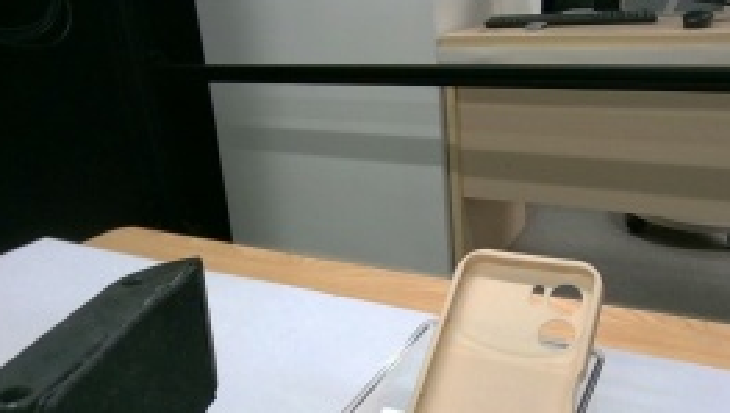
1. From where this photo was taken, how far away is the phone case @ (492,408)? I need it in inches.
about 11.3 inches
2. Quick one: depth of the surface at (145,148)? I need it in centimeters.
about 164.0 centimeters
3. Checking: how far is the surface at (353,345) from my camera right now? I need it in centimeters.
about 45.1 centimeters
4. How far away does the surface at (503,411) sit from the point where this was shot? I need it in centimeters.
about 28.3 centimeters
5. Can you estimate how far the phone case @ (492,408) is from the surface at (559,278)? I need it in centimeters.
about 7.9 centimeters
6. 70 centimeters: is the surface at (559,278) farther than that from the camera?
no
